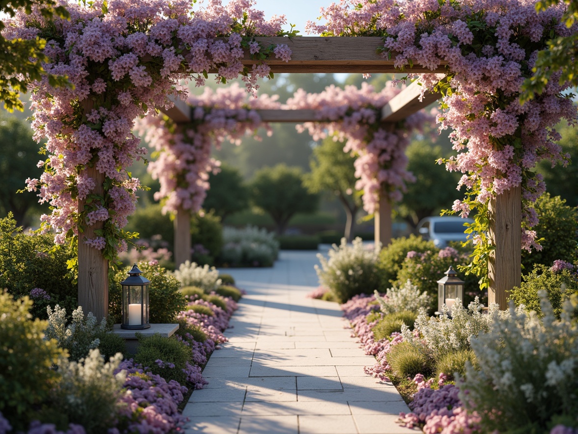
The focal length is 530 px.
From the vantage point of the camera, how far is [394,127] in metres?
10.6

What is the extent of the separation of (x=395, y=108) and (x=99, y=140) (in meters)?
5.38

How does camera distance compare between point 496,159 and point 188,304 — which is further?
point 188,304

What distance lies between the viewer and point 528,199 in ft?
18.2

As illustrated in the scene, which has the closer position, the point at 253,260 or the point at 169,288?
the point at 169,288

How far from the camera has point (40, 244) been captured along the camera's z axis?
5800 millimetres

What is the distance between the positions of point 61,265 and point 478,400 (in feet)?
14.5

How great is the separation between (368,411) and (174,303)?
9.18 feet

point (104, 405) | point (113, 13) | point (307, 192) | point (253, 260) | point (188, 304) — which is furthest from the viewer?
point (307, 192)

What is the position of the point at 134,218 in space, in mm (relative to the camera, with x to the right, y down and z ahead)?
(-4365, 35, 14850)

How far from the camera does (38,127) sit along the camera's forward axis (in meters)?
5.23

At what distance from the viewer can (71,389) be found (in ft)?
10.7

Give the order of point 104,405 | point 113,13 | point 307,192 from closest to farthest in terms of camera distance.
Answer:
point 104,405 → point 113,13 → point 307,192

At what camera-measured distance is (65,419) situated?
9.96 feet

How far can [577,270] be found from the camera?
5599 millimetres

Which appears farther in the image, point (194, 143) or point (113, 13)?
point (194, 143)

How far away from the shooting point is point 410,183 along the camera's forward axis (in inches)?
881

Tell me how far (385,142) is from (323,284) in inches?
121

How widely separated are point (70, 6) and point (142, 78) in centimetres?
104

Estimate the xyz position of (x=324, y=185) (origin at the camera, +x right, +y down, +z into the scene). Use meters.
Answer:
(1.69, -1.47, 24.72)

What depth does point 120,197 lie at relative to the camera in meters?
5.40

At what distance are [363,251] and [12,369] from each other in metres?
6.93

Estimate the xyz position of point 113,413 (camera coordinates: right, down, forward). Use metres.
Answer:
(-1.08, 1.21, 3.23)
